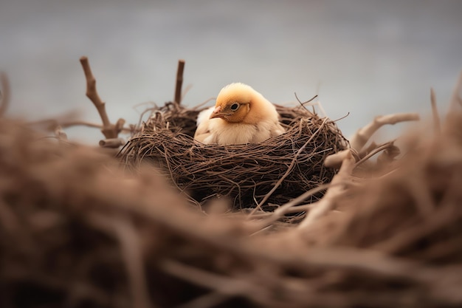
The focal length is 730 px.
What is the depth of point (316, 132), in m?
0.579
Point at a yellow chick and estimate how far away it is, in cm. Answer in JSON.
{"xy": [238, 118], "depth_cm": 62.1}
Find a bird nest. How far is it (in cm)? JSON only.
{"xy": [240, 162], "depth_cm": 55.9}
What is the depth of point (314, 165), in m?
0.563
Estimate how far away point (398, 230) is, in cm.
33.5
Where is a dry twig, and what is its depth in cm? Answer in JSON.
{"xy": [100, 103], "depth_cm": 63.3}
